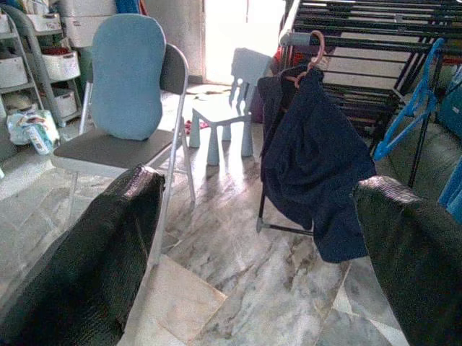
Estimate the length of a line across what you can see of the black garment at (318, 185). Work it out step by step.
True size ≈ 39.5 cm
Opposite edges: (313, 70), (322, 257)
Size in pixels = √((322 - 313)² + (257 - 70)²) = 187 px
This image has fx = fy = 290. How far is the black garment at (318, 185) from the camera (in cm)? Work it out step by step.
Depth = focal length · true size / size in pixels = 290 · 39.5 / 187 = 61.3 cm
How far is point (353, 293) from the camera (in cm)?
98.4
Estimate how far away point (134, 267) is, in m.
0.078
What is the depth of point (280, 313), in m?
0.917
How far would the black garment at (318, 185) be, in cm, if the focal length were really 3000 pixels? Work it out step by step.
Depth = focal length · true size / size in pixels = 3000 · 39.5 / 187 = 633.7 cm
